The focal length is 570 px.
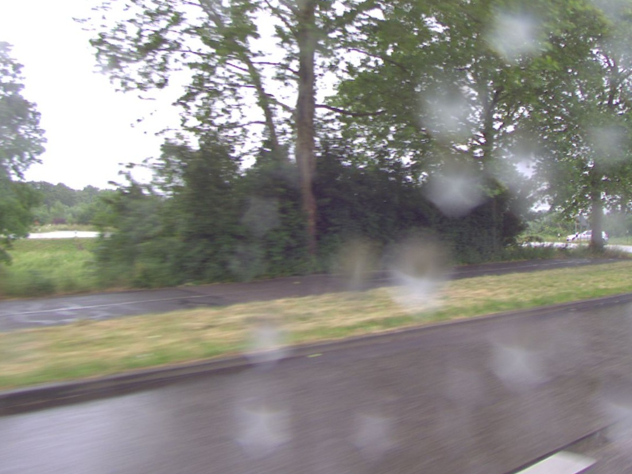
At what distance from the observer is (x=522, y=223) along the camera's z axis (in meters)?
32.9

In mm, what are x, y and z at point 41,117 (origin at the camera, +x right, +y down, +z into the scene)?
(-20476, -8565, 43464)

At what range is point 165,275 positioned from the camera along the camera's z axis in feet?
44.2

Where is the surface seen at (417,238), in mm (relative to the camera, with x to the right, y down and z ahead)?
(3616, 50, 20133)

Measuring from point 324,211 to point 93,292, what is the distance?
7.78 meters

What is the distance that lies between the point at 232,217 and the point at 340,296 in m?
5.19

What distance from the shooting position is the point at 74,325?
8.33m

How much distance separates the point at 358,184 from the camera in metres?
19.1

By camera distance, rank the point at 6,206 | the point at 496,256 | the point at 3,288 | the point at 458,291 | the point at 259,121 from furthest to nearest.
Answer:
1. the point at 6,206
2. the point at 496,256
3. the point at 259,121
4. the point at 458,291
5. the point at 3,288

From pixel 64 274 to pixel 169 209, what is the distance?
6.14 m

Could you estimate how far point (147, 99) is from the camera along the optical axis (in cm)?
1900

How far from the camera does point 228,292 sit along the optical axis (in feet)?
40.6

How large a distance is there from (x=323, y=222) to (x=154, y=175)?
5.41 m

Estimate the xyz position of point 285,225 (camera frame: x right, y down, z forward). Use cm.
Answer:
(-85, -30, 1634)

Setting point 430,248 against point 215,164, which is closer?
point 215,164

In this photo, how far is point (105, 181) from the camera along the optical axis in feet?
64.6

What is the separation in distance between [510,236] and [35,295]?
28.5 metres

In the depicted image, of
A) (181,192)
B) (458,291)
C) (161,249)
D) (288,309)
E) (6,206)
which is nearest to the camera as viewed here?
(288,309)

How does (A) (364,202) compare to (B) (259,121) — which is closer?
(B) (259,121)

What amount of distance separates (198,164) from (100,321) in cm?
581

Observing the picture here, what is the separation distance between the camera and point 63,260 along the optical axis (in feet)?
39.0

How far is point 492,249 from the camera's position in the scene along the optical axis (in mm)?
24488

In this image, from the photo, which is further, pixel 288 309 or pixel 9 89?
pixel 9 89
